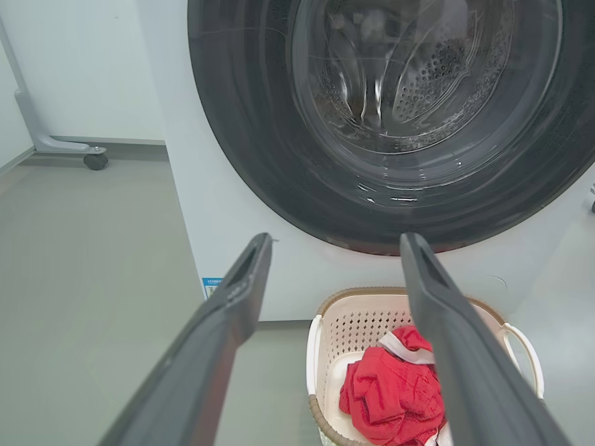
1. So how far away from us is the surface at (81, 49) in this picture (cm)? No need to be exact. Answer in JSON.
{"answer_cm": 111}
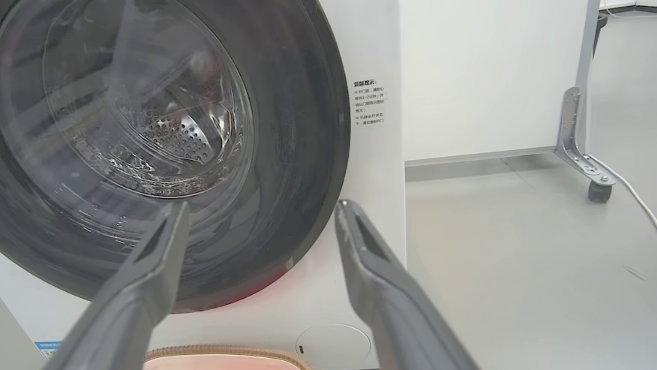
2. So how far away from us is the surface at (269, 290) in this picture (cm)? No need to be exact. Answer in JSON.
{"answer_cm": 51}
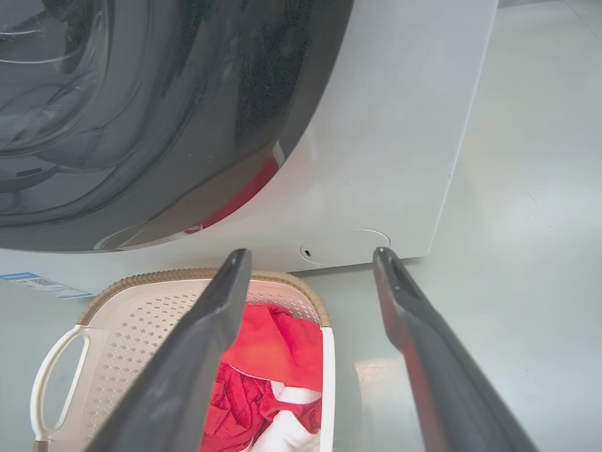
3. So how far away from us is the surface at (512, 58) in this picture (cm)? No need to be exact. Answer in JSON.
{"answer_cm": 59}
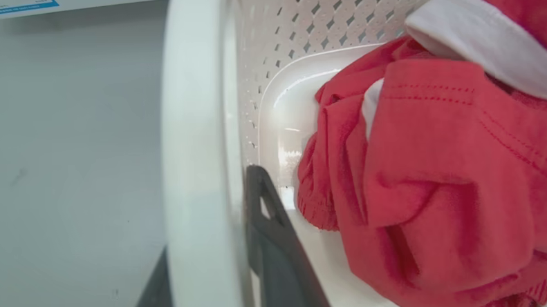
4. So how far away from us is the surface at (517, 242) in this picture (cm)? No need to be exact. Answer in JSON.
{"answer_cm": 13}
